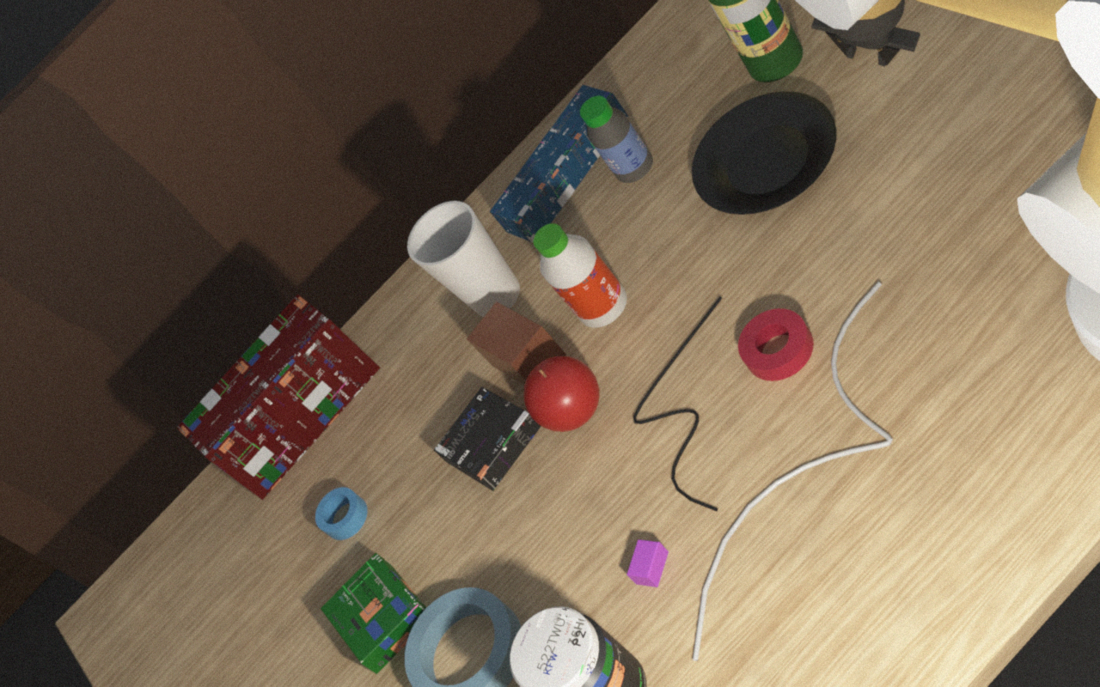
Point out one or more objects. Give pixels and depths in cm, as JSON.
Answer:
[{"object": "block", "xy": [647, 563], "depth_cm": 131.3}, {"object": "box", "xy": [551, 171], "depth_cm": 160.1}]

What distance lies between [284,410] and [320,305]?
0.370 metres

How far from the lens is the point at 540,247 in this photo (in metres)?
1.436

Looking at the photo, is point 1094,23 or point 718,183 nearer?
point 1094,23

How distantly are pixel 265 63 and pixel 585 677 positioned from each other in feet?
2.766

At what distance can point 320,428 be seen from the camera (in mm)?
1606

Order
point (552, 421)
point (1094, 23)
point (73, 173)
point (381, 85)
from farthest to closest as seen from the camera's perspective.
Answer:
point (381, 85) → point (73, 173) → point (552, 421) → point (1094, 23)

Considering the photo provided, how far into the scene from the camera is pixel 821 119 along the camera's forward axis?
1.499 meters

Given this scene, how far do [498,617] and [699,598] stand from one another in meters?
0.180

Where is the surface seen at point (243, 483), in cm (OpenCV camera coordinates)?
(-31.2, 14.2, 157.4)

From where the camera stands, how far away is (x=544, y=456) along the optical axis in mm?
1456

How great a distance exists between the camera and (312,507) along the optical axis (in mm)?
1561

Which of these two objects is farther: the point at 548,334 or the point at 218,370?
the point at 218,370

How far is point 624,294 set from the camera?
1509mm

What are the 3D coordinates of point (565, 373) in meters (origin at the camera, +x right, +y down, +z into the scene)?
(0.014, 0.027, 1.416)

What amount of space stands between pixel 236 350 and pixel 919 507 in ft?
3.062

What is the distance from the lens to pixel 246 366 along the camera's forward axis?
157.3 centimetres

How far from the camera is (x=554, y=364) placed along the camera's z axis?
56.09 inches
